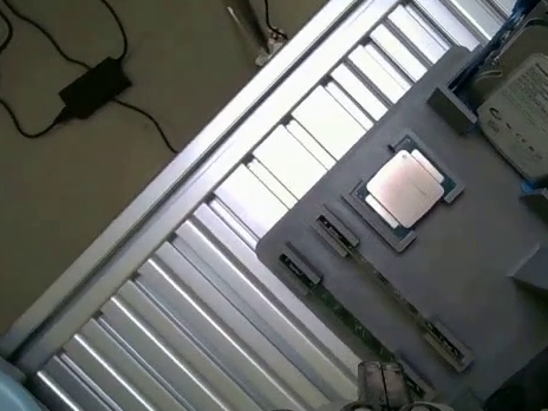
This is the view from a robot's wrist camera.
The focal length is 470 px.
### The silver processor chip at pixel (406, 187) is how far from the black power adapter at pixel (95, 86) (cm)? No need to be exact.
115 cm.

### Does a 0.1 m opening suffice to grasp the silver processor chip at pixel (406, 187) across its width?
Yes.

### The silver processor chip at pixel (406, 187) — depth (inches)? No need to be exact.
12 in.

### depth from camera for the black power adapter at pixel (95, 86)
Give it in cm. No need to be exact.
117 cm.

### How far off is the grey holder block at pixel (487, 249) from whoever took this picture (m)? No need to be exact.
0.33 m.

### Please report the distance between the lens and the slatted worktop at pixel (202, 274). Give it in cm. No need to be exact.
34 cm.

